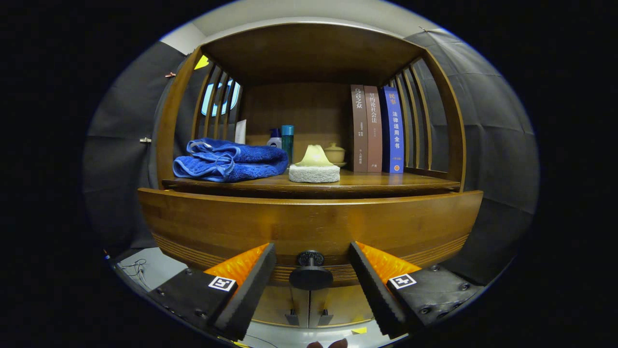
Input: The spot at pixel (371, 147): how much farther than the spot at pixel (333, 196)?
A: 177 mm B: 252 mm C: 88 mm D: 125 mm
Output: A
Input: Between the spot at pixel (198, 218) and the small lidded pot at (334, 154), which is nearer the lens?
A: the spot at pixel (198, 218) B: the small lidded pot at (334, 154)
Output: A
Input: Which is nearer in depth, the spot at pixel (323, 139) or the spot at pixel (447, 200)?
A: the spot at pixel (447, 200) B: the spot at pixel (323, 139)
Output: A
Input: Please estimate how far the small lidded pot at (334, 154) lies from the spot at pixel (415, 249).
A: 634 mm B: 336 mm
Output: B
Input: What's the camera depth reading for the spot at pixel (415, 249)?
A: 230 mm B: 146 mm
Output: B
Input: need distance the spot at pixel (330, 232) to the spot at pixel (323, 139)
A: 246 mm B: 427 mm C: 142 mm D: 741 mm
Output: B
